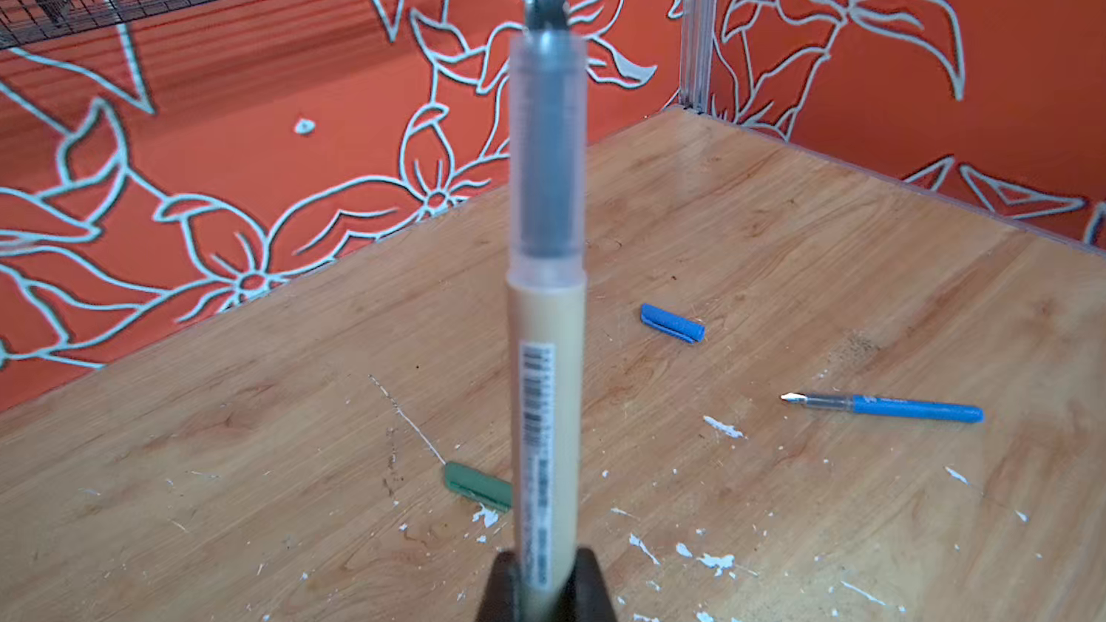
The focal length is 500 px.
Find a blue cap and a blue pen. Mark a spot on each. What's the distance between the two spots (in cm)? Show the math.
Blue cap: pixel (671, 322), depth ≈ 42.5 cm
Blue pen: pixel (900, 407), depth ≈ 34.3 cm
Difference in the image plane ≈ 14.6 cm
Depth difference = 42.5 - 34.3 = 8.2 cm
Distance = √(difference in the image plane² + depth difference²) = √(14.6² + 8.2²) = 16.7 cm
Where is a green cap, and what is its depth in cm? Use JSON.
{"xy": [477, 484], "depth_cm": 34.0}
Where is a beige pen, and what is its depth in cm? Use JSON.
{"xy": [545, 326], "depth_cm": 7.2}
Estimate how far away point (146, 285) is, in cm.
51.0
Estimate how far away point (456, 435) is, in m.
0.382
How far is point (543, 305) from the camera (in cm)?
7.1
